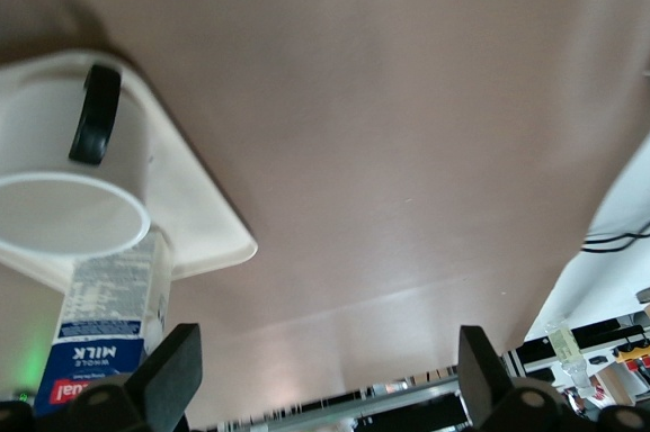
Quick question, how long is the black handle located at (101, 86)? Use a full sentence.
In the real world, the longest dimension of the black handle located at (101, 86) is about 2.3 in.

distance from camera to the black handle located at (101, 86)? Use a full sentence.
The depth of the black handle located at (101, 86) is 9.9 in.

